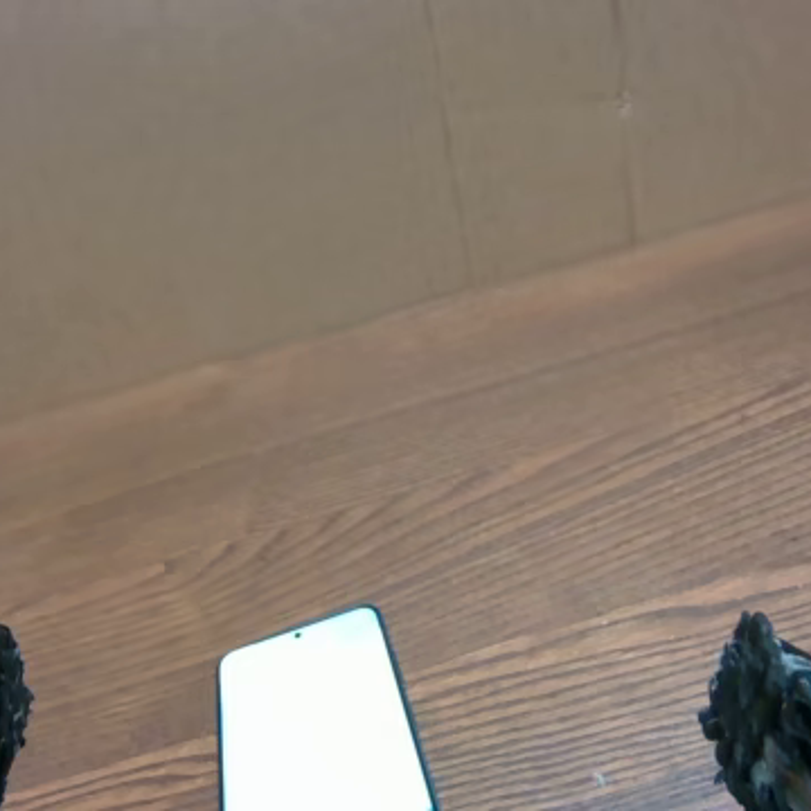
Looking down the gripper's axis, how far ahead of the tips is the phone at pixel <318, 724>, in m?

0.127m

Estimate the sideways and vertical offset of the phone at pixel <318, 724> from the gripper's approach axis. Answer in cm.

2.4cm to the left and 16.1cm down

